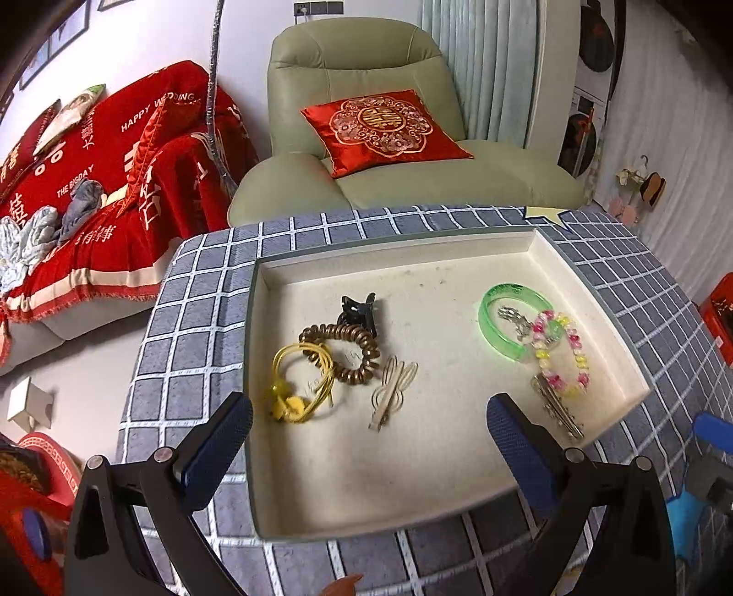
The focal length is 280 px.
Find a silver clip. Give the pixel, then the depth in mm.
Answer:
[557,411], 158 mm

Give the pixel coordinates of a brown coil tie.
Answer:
[341,351]

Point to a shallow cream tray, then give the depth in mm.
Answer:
(440, 486), 139 mm

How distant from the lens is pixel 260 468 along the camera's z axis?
130mm

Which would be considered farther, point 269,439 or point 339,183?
point 339,183

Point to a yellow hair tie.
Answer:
(300, 383)

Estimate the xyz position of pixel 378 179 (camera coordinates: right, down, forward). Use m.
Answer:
(0.020, -0.319, 0.620)

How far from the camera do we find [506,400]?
9.6 cm

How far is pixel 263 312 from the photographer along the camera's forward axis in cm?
21.3

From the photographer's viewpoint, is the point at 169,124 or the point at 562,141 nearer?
the point at 169,124

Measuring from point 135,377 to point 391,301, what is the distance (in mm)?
234

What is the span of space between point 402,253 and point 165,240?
670 millimetres

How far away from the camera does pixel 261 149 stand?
1.21 metres

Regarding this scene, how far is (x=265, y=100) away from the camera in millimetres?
1027

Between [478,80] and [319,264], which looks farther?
[478,80]

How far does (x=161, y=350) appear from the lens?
0.20m

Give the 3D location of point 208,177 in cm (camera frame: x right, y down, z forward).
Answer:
(-39.8, -33.5, 55.5)

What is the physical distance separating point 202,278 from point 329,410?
200 mm

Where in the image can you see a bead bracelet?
(561,351)

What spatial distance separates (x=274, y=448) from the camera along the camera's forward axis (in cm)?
15.2

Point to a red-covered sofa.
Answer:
(114,157)

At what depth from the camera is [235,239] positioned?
0.992 ft

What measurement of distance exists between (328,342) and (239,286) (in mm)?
117
